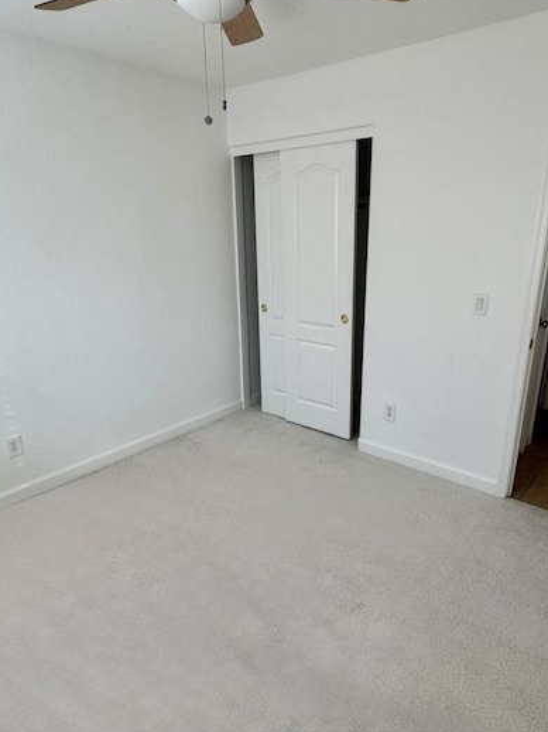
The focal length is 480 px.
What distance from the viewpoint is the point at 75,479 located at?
9.91 feet

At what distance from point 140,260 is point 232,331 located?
3.27 ft

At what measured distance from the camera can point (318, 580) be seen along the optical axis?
2.12 meters

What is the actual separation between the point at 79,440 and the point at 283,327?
5.45 feet

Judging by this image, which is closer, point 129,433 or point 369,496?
point 369,496

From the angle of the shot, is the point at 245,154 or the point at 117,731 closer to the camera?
the point at 117,731

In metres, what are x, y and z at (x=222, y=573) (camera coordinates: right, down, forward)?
(-0.24, 0.97, 2.18)

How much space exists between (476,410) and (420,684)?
156 centimetres

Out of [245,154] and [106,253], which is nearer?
[106,253]

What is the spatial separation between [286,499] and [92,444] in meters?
1.34

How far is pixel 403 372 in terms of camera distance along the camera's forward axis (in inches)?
119

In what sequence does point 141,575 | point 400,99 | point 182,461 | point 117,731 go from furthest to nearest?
1. point 182,461
2. point 400,99
3. point 141,575
4. point 117,731

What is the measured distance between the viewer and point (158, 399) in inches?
136

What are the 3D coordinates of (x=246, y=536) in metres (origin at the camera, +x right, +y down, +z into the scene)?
(-0.14, 0.89, 2.43)

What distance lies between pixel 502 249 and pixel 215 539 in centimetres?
212

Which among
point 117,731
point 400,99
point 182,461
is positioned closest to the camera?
point 117,731

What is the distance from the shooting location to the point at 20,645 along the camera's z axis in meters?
1.82

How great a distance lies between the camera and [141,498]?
280cm

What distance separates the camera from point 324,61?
9.32 ft

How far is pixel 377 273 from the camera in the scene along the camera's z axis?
299 cm

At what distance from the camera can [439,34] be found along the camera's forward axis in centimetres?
244

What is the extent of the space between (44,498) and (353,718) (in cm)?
212

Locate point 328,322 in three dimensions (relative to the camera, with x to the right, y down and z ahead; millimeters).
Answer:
(392, -300, 3405)
